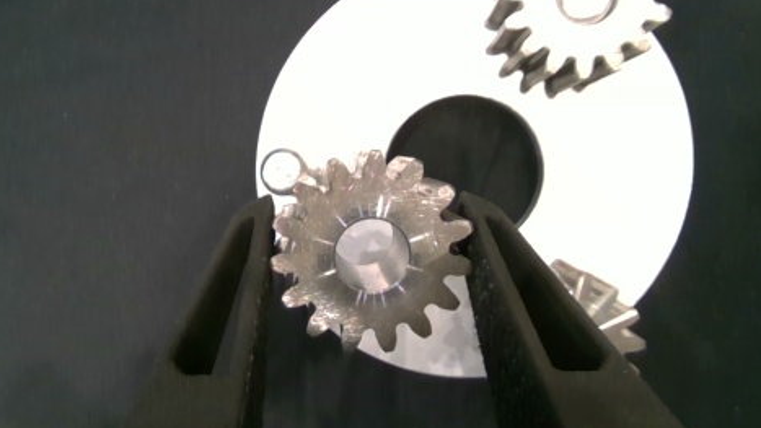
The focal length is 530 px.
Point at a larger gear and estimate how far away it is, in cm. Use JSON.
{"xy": [577, 15], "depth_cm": 14.0}
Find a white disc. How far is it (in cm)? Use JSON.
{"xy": [390, 56], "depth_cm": 17.3}
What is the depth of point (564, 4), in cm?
14.0
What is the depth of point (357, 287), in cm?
10.9
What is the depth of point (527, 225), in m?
0.17
